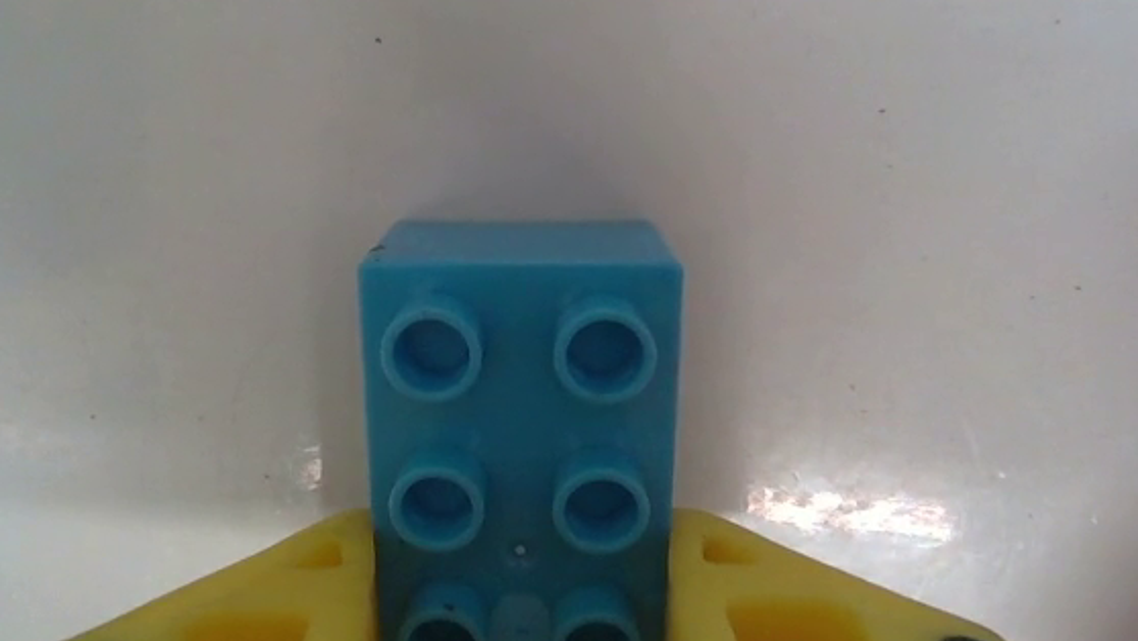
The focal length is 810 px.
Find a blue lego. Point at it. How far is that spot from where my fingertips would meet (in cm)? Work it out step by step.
Where the fingertips would meet: pixel (524, 561), depth ≈ 9.4 cm
Blue lego: pixel (521, 339), depth ≈ 7.9 cm
Ahead = object depth − fingertip depth = 7.9 − 9.4 = -1.5 cm
Right of the fingertips ≈ -0.1 cm
Down from the fingertips ≈ -2.7 cm
Distance = √(ahead² + right² + down²) = √((-1.5)² + (-0.1)² + (-2.7)²) = 3.1 cm
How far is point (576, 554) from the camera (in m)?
0.08
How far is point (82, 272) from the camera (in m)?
0.10
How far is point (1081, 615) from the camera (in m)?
0.10
